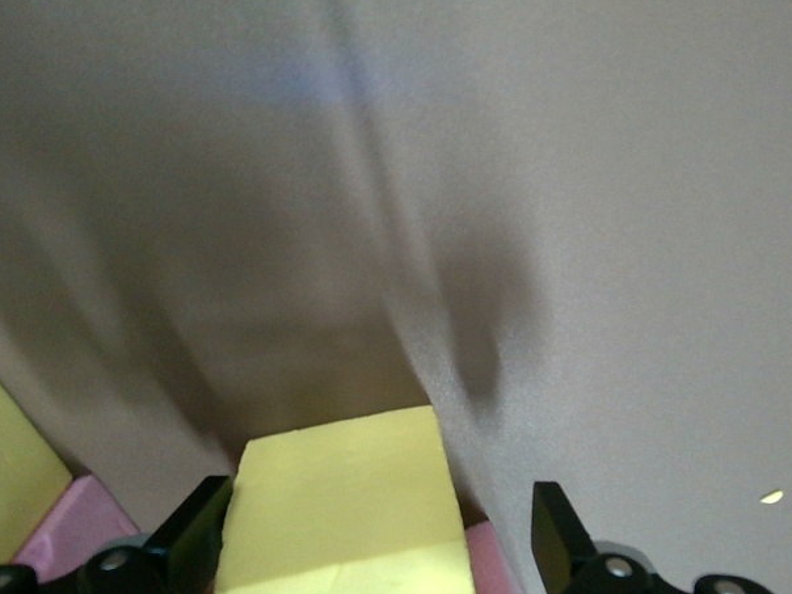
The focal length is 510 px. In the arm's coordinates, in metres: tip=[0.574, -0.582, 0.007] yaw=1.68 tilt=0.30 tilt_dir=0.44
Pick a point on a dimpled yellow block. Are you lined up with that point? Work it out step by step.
Dimpled yellow block: at (342, 533)
Spot straight below the gripper: (382, 478)
Offset right in the picture ≈ -0.011 m
Offset up in the picture ≈ 0.022 m, after correcting for the viewing angle (in raw pixels, the point is below the landing spot)
Picture right, in the arm's axes = (cos(yaw), sin(yaw)) = (cos(1.68), sin(1.68)) = (-0.109, 0.994)
Picture up, in the arm's axes = (-sin(yaw), cos(yaw)) = (-0.994, -0.109)
Move = offset right * picture right + offset up * picture up = -0.011 * (-0.109, 0.994) + 0.022 * (-0.994, -0.109) = (-0.021, -0.013) m
Goal = tip + move = (0.574, -0.582) + (-0.021, -0.013) = (0.553, -0.595) m
Distance to move = sqrt((-0.021)^2 + (-0.013)^2) = 0.025 m
Lined up (within 0.02 m)? 0.025 >= 0.02, so no
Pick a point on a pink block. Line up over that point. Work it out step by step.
Pink block: at (87, 518)
Spot straight below the gripper: (382, 478)
Offset right in the picture ≈ -0.093 m
Offset up in the picture ≈ 0.002 m
Picture right, in the arm's axes = (cos(yaw), sin(yaw)) = (cos(1.68), sin(1.68)) = (-0.109, 0.994)
Picture up, in the arm's axes = (-sin(yaw), cos(yaw)) = (-0.994, -0.109)
Move = offset right * picture right + offset up * picture up = -0.093 * (-0.109, 0.994) + 0.002 * (-0.994, -0.109) = (0.008, -0.093) m
Goal = tip + move = (0.574, -0.582) + (0.008, -0.093) = (0.582, -0.675) m
Distance to move = sqrt(0.008^2 + (-0.093)^2) = 0.093 m
Lined up to begin with (within 0.02 m)? 0.093 >= 0.02, so no
